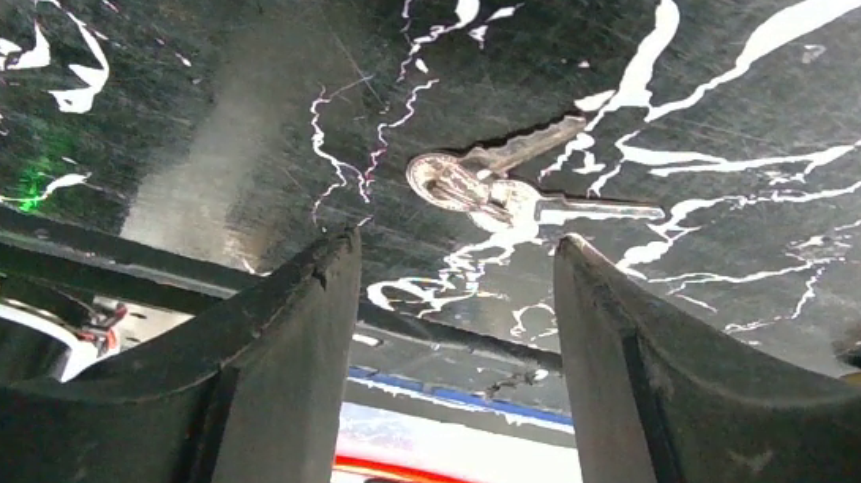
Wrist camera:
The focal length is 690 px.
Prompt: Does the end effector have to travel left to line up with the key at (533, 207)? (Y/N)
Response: N.

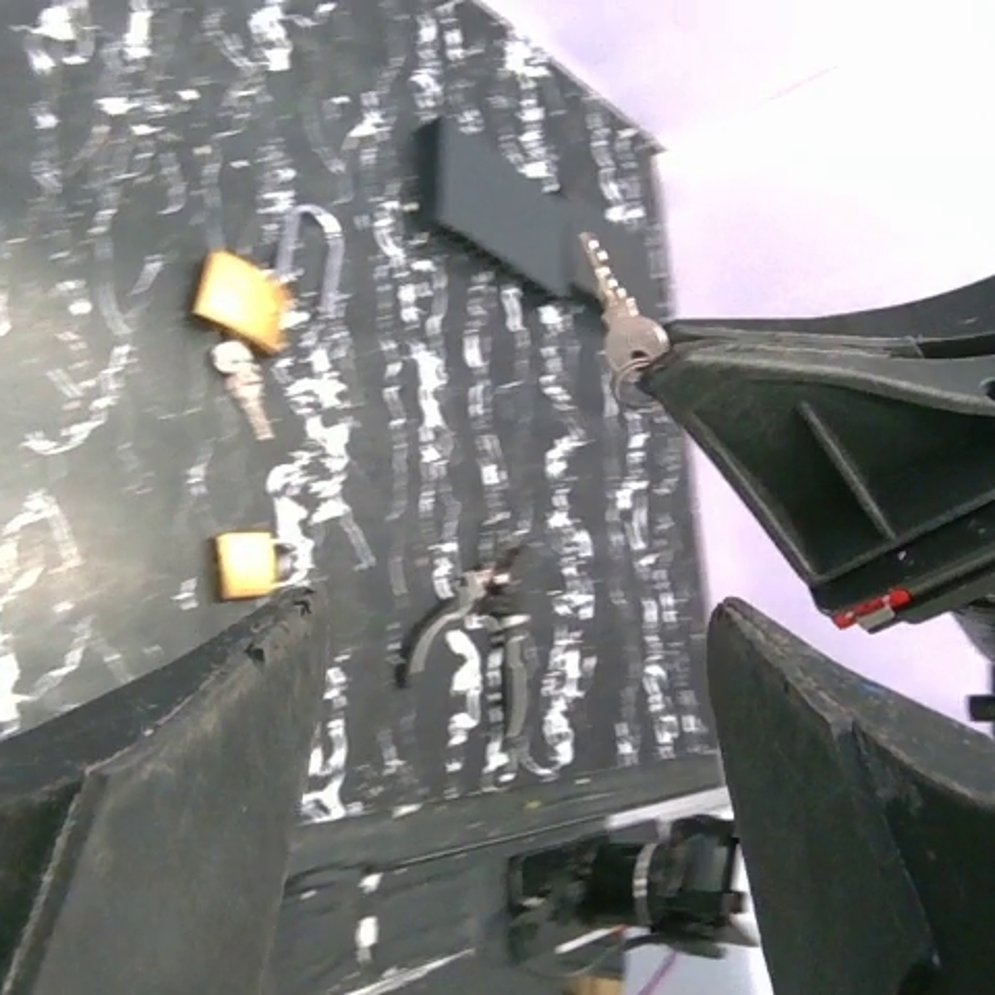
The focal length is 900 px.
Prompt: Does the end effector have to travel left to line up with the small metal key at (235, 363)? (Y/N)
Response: Y.

